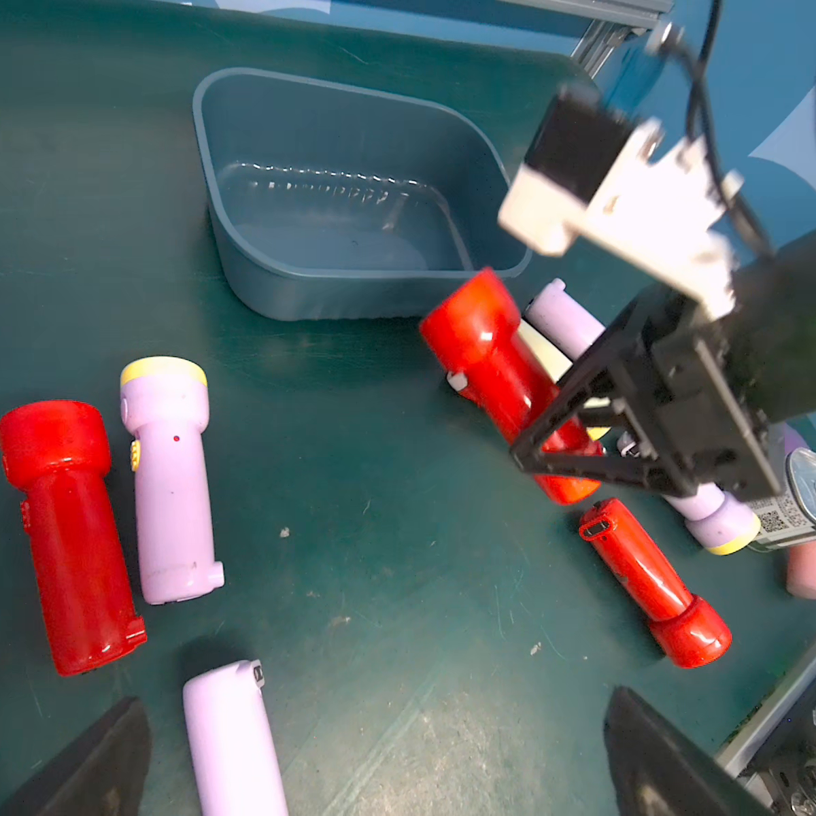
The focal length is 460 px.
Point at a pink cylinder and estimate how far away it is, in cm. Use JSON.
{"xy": [804, 572], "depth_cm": 39.5}
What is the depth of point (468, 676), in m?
0.28
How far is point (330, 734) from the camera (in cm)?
24.8
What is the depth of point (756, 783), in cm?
33.2
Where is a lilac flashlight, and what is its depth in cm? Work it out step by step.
Pixel: (231, 735)
Opposite edges: (190, 752), (271, 736)
Apparent size = sqrt((271 - 190)^2 + (752 - 736)^2) = 83 px
Actual size: about 3.6 cm
Distance from the camera = focal length * actual size / apparent size = 460 * 3.6 / 83 = 20.0 cm
